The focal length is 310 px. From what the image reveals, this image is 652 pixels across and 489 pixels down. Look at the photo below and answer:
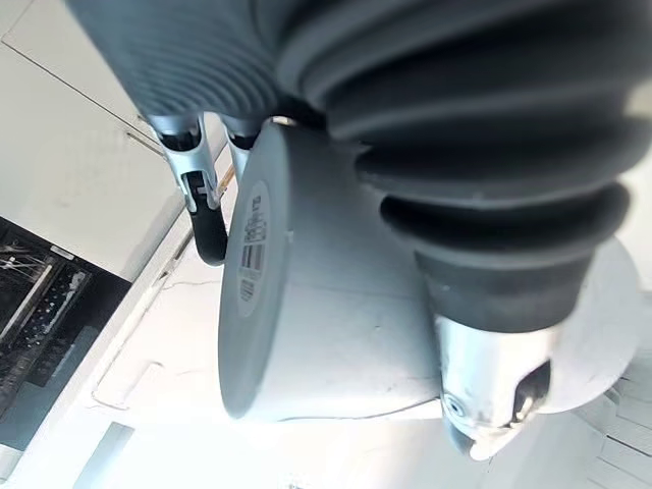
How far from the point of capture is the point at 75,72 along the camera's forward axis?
2.700ft

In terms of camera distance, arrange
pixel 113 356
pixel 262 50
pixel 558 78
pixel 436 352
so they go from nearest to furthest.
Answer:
pixel 558 78, pixel 262 50, pixel 436 352, pixel 113 356

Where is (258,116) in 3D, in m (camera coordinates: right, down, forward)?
(-0.023, -0.041, 0.093)

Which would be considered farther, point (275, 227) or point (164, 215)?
point (164, 215)

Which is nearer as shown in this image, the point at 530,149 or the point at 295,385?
the point at 530,149

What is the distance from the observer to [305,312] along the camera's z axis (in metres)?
0.074

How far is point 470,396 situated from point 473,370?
0.011m

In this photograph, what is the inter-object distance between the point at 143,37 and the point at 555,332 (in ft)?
0.361

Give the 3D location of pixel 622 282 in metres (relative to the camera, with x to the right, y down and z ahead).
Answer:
(0.089, 0.009, 0.095)

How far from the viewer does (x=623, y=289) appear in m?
0.096

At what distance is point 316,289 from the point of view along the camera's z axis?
74mm

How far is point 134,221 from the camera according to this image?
2.942ft

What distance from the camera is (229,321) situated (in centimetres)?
10.5

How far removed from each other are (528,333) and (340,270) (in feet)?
0.144

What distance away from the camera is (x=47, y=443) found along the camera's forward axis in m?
0.869

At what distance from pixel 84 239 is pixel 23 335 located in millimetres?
316

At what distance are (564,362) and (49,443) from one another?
1285mm

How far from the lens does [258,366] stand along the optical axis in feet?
0.249

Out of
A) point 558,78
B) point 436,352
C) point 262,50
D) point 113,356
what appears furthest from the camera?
point 113,356

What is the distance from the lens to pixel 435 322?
0.082 m

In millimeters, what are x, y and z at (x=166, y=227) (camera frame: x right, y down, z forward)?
(-501, -77, 918)

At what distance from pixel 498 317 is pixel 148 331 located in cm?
147.1

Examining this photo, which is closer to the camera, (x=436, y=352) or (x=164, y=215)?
(x=436, y=352)
